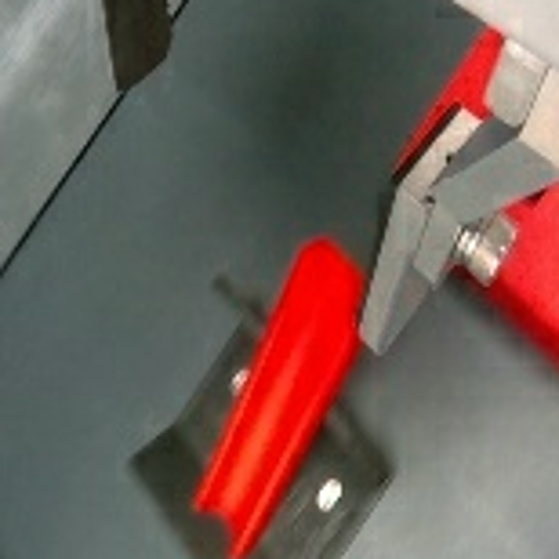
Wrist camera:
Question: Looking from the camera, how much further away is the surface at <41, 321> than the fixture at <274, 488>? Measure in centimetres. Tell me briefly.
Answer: 11.4 centimetres more distance.

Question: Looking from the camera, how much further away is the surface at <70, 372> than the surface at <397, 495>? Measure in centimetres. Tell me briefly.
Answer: 6.0 centimetres more distance.

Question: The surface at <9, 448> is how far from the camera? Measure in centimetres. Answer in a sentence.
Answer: It's 40.5 centimetres away.

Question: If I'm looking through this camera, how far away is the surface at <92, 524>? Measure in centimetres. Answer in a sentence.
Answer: Its depth is about 38.0 centimetres.

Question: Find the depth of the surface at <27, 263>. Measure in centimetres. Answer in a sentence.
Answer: Its depth is about 42.9 centimetres.

